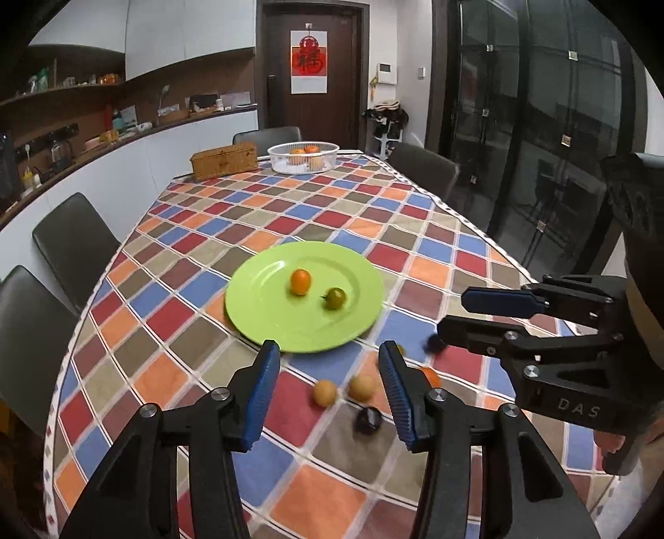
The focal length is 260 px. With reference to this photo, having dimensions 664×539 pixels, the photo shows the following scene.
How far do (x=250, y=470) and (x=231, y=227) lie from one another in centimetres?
48.0

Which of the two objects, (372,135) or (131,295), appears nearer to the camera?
(131,295)

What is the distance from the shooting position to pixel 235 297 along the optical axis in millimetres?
335

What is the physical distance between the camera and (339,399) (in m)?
0.248

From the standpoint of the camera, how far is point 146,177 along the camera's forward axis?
55.69 inches

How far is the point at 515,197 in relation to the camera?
1.135 metres

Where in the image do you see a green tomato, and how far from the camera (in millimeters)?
(334, 298), 328 millimeters

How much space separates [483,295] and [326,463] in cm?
19.7

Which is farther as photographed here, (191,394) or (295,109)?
(295,109)

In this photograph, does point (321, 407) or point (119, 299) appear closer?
point (321, 407)

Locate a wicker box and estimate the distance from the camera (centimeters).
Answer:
(224, 161), 81.1 centimeters

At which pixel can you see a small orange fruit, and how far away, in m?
(300, 282), 0.350 m

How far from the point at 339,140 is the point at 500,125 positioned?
1583 mm

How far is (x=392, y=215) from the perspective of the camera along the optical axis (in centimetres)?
57.0

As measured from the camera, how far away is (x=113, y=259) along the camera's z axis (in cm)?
44.8

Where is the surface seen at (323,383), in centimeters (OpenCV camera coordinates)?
(-0.6, 10.1, 23.8)

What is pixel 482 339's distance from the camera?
0.357 ft

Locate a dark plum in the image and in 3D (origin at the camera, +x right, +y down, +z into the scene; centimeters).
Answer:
(367, 420), at (3.6, 12.9, 21.1)

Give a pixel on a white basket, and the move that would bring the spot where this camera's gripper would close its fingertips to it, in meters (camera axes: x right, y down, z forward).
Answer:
[303,157], offset (-0.084, -0.437, 0.626)

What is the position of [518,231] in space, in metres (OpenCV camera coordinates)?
(1.116, -0.297, 1.185)

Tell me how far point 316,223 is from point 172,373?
39.9cm

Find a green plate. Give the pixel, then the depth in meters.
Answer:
(266, 307), 0.342 meters

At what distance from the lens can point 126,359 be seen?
263 millimetres
